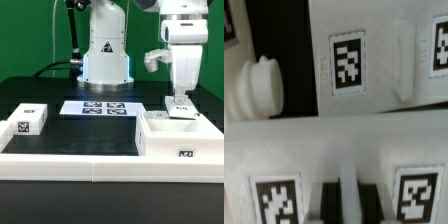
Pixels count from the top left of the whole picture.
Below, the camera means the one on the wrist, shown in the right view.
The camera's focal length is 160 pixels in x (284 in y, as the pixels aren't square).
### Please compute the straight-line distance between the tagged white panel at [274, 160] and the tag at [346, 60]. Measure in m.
Around 0.065 metres, point to point.

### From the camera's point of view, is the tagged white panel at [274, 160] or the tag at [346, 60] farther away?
The tag, it's more distant.

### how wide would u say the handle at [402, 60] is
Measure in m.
0.015 metres, roughly.

